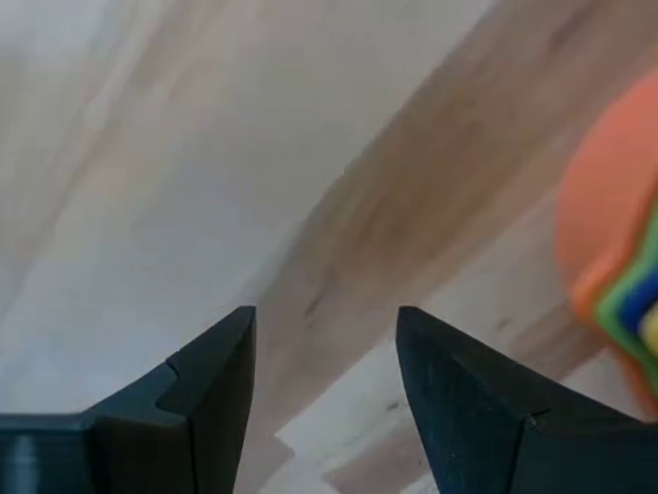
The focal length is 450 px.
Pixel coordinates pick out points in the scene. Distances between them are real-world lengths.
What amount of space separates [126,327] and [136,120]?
2.98 inches

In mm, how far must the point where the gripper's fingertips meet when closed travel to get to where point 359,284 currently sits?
33

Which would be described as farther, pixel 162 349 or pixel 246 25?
pixel 162 349

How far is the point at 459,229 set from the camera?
13.1 cm

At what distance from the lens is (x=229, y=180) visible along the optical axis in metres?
0.139

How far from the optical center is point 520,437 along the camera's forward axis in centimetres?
6.2

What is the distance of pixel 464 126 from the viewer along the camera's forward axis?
0.124 m

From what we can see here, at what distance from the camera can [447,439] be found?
3.25 inches

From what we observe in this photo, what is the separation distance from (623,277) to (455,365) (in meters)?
0.029

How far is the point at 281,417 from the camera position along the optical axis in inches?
6.25

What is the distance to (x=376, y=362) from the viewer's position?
0.147 metres

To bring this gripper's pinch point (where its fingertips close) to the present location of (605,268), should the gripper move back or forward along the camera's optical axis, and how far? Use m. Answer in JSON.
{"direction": "back", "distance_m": 0.036}

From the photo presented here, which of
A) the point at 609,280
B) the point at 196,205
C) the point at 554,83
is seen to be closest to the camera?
the point at 609,280

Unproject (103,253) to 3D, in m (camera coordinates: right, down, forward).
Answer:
(-0.082, 0.002, 0.154)

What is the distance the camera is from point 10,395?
0.181 m

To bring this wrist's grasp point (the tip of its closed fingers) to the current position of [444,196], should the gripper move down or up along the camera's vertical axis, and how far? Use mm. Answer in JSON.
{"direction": "up", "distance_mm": 34}

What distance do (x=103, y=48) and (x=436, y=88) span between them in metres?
0.103

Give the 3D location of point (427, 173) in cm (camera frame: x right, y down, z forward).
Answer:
(2.7, -2.1, 12.8)

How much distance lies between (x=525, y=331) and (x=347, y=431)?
68 mm

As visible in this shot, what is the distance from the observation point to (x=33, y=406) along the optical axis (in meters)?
0.181

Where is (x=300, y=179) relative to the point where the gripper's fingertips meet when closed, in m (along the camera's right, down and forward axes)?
(-0.010, -0.041, 0.025)

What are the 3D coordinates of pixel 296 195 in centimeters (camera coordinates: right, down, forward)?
(-1.0, -1.6, 13.7)

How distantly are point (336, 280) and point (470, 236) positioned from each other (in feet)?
0.137

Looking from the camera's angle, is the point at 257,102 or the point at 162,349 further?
the point at 162,349

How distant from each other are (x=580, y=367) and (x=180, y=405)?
0.400ft

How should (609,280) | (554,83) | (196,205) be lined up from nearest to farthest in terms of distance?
(609,280)
(554,83)
(196,205)

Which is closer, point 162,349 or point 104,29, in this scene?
point 104,29
